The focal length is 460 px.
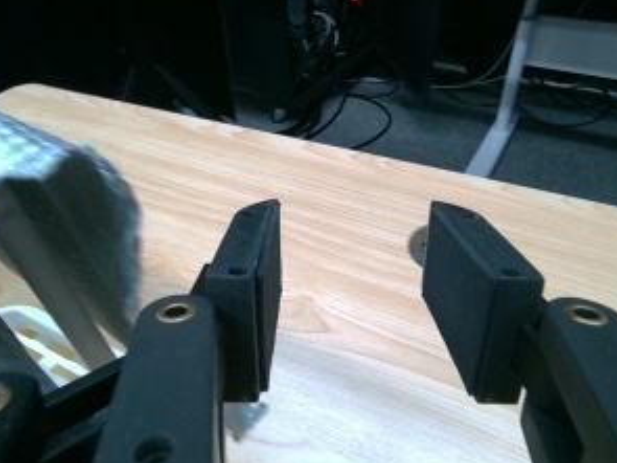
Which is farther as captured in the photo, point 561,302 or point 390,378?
point 390,378

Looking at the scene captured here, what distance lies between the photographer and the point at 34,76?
1288mm

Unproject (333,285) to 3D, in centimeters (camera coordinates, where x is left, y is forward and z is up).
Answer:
(-1.6, 28.3, -3.4)

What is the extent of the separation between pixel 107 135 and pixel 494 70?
1601 mm

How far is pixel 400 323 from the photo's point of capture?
258 mm

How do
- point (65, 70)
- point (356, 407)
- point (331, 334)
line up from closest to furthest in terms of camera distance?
point (356, 407), point (331, 334), point (65, 70)

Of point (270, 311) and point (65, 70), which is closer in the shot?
point (270, 311)

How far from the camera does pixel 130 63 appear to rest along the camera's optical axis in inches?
55.74

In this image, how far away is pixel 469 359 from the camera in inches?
3.28

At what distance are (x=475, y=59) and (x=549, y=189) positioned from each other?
704 mm

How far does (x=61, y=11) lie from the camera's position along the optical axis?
4.180 feet

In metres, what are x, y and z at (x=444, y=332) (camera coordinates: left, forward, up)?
(-0.028, 0.095, -0.021)

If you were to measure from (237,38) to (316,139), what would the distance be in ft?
1.358

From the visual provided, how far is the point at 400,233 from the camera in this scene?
31.1 cm

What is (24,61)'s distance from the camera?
125.4 centimetres

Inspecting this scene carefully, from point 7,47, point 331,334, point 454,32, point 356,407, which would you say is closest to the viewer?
point 356,407

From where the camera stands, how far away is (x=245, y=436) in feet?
0.716

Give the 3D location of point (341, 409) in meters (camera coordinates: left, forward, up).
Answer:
(-0.017, 0.224, -0.087)

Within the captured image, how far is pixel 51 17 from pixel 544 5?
140.8 centimetres

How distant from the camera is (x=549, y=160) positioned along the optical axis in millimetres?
1385

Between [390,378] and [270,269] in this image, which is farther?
[390,378]

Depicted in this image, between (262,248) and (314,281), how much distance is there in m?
0.204

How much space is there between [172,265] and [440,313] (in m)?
0.243
